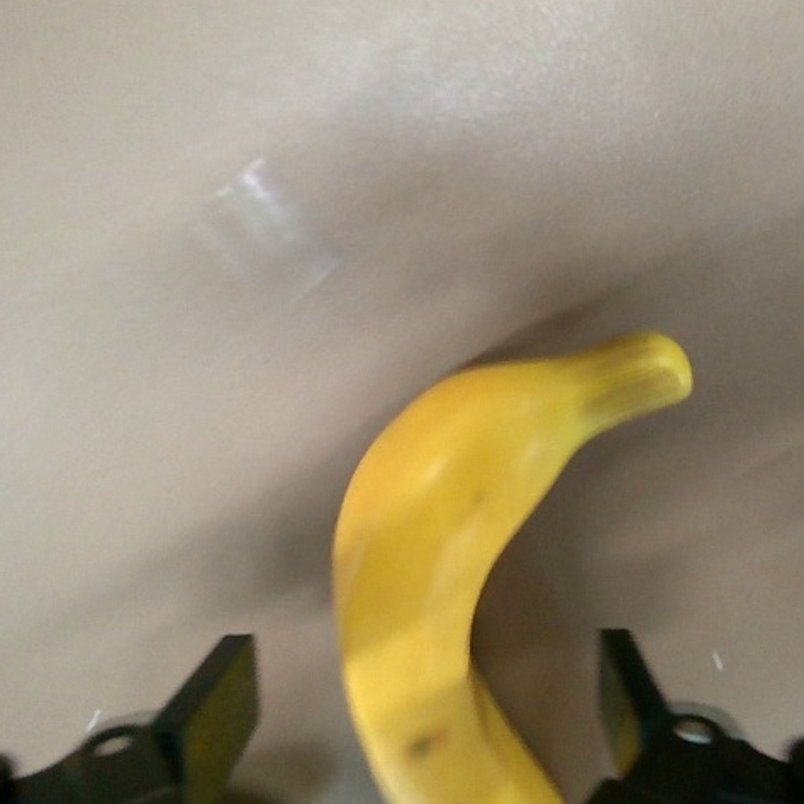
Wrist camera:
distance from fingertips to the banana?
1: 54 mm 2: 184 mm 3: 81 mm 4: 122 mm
1
